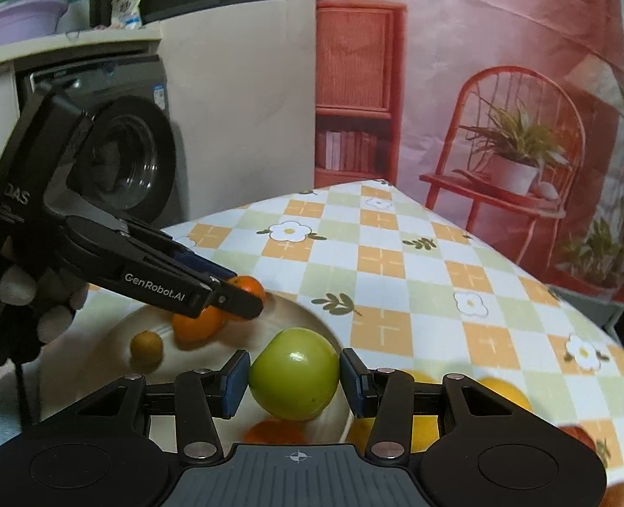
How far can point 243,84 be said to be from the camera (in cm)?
101.6

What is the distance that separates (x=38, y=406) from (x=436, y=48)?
35.56 inches

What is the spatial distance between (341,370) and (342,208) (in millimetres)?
375

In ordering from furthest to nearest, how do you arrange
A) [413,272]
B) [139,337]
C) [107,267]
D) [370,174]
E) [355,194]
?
[370,174] > [355,194] > [413,272] > [139,337] > [107,267]

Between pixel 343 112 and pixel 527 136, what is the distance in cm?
48.0

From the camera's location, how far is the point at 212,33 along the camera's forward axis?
36.40 inches

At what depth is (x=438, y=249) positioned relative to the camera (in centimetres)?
39.8

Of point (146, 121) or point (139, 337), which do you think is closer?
point (139, 337)

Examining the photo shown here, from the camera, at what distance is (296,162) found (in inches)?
44.59

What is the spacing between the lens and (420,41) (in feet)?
1.931

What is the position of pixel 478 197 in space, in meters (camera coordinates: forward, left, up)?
(0.759, -0.445, 0.158)

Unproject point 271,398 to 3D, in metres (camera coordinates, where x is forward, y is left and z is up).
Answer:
(0.119, 0.016, -0.059)

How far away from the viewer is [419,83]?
64.6 centimetres

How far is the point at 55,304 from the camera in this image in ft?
0.491

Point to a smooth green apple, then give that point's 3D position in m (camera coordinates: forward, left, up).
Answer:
(294,374), at (0.119, 0.006, -0.047)

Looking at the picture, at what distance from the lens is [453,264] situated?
0.372 meters

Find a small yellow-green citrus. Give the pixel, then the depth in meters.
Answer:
[146,347], 0.211 meters

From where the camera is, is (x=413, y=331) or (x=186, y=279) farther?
(x=413, y=331)

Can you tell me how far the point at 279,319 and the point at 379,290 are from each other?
0.393ft
